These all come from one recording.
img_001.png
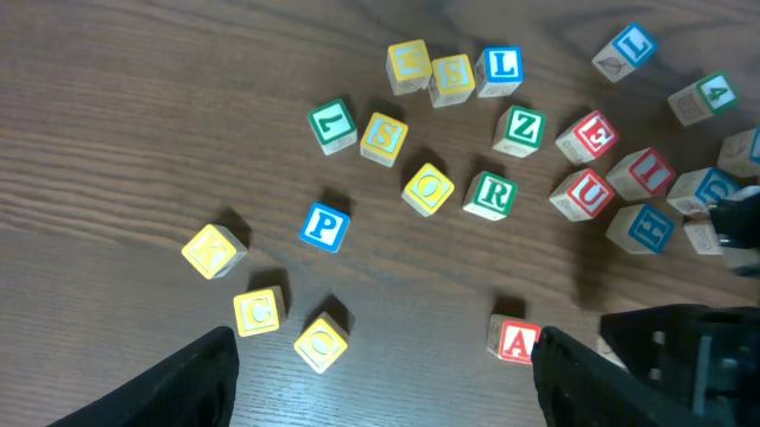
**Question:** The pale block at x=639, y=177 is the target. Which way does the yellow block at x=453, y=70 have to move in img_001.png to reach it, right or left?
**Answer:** Right

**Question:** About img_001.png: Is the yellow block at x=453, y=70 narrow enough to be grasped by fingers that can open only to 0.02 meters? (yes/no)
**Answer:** No

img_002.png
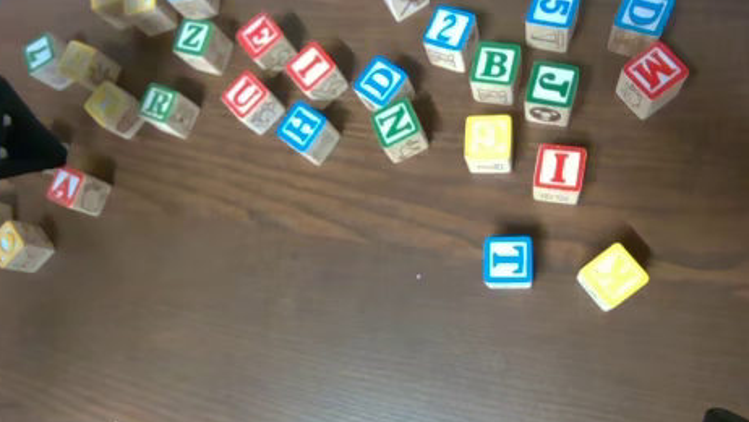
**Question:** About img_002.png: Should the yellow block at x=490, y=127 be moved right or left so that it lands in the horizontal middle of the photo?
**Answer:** Left

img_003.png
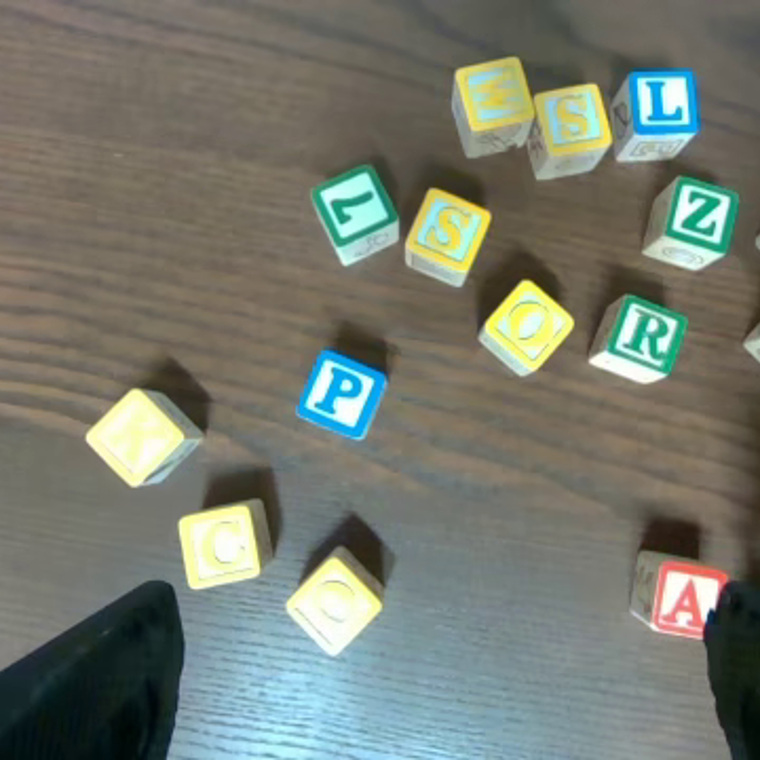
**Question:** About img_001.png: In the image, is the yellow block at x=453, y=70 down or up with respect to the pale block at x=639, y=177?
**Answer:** Up

